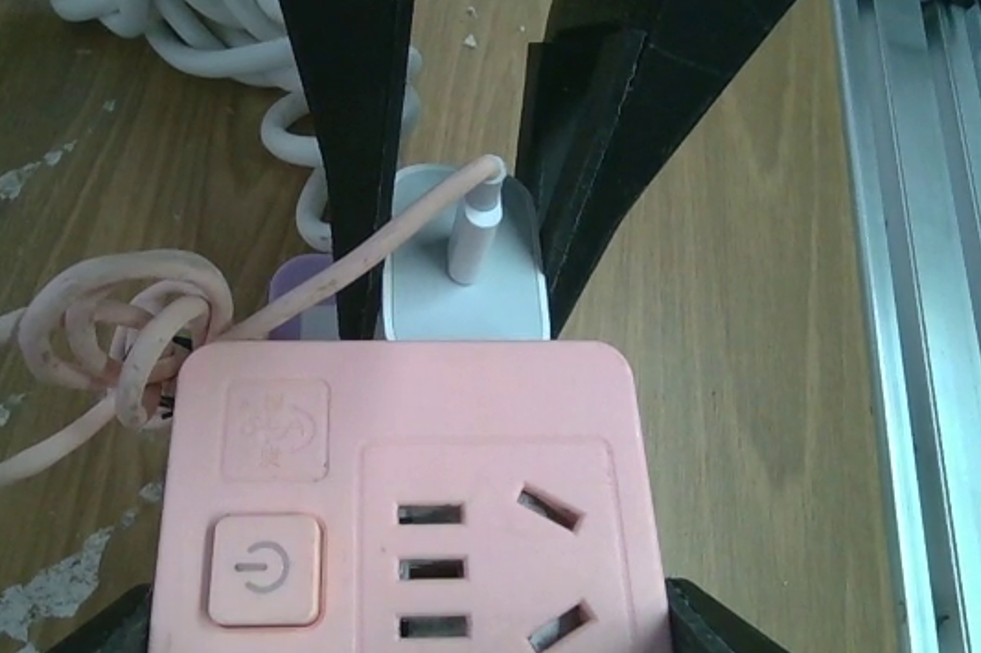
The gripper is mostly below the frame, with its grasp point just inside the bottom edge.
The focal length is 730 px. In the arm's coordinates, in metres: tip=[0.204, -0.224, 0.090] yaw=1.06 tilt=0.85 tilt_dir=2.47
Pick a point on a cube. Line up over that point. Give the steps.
Cube: pixel (405, 547)
Going straight down, the gripper lands at: (416, 628)
Gap right in the picture ~ -0.004 m
Gap up in the picture ~ 0.008 m
Picture right, in the arm's axes = (cos(yaw), sin(yaw)) = (cos(1.06), sin(1.06)) = (0.489, 0.872)
Picture up, in the arm's axes = (-sin(yaw), cos(yaw)) = (-0.872, 0.489)
Move = gap right * picture right + gap up * picture up = -0.004 * (0.489, 0.872) + 0.008 * (-0.872, 0.489) = (-0.009, 0.000) m
Target = tip + move = (0.204, -0.224) + (-0.009, 0.000) = (0.195, -0.224) m
Length of the move = sqrt((-0.009)**2 + 0.000**2) = 0.009 m
Lined up already (within 0.02 m)? 0.009 < 0.02, so yes
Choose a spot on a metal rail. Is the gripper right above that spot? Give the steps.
Metal rail: pixel (911, 381)
Going straight down, the gripper lands at: (416, 628)
Gap right in the picture ~ 0.174 m
Gap up in the picture ~ 0.077 m
Picture right, in the arm's axes = (cos(yaw), sin(yaw)) = (cos(1.06), sin(1.06)) = (0.489, 0.872)
Picture up, in the arm's axes = (-sin(yaw), cos(yaw)) = (-0.872, 0.489)
Move = gap right * picture right + gap up * picture up = 0.174 * (0.489, 0.872) + 0.077 * (-0.872, 0.489) = (0.018, 0.189) m
Target = tip + move = (0.204, -0.224) + (0.018, 0.189) = (0.222, -0.035) m
Length of the move = sqrt(0.018**2 + 0.189**2) = 0.190 m
Lined up (within 0.02 m)? 0.190 >= 0.02, so no
